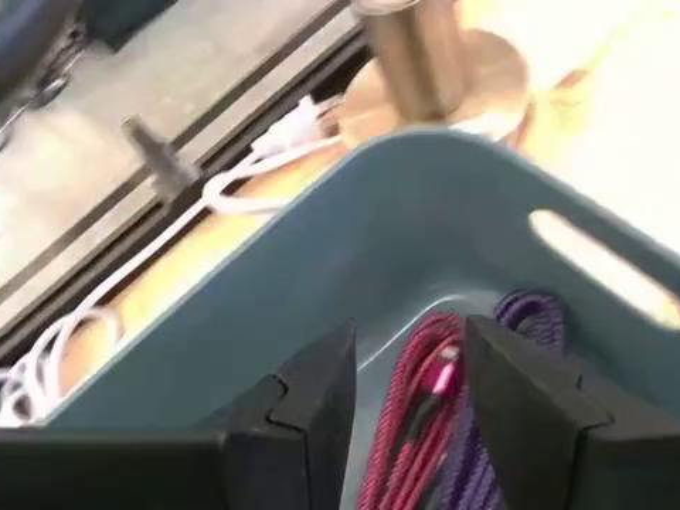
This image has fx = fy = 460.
Prompt: How far is the spot at column 347, row 407 to the teal bin at column 652, row 353? It may not be in the frame, in which case answer "none".
Response: 8.7 cm

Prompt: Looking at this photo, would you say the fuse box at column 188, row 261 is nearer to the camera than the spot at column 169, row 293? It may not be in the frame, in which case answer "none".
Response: none

